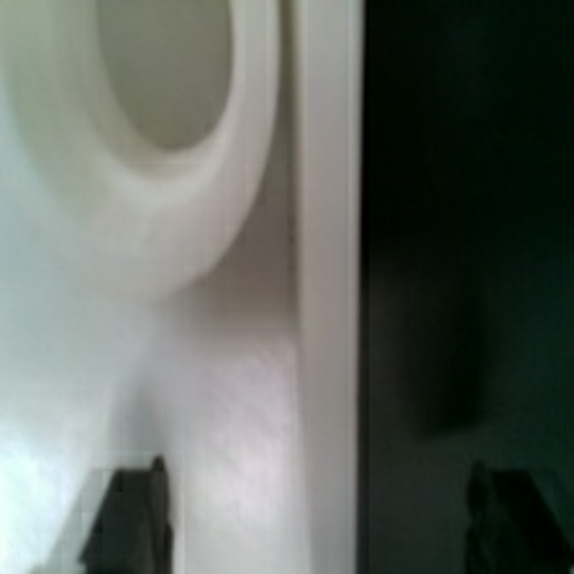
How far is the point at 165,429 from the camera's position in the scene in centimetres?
8.8

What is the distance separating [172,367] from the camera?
8.5cm

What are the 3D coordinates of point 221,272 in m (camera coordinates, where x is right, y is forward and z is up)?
(-0.014, 0.081, 0.001)

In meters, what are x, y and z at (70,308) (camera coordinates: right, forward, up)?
(-0.044, 0.081, -0.003)

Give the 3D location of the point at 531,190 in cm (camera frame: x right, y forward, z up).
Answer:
(5.0, 8.4, 1.1)

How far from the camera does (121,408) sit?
86 millimetres

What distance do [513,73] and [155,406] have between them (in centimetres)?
8.2

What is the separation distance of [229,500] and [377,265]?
45mm

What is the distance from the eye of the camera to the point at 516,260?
0.286 ft

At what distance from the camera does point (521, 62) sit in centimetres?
7.8

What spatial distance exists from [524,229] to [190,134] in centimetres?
6.9

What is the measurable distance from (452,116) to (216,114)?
0.05 m

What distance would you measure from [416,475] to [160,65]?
7.6 cm

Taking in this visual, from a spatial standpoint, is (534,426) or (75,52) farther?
(534,426)

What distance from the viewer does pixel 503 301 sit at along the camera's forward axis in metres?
0.09

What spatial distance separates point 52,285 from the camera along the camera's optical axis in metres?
0.08

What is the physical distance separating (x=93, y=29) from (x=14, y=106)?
0.048ft

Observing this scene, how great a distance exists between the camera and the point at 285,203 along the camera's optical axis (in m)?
0.08

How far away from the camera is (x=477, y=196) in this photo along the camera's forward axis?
0.274 ft

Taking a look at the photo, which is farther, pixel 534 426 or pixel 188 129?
pixel 534 426
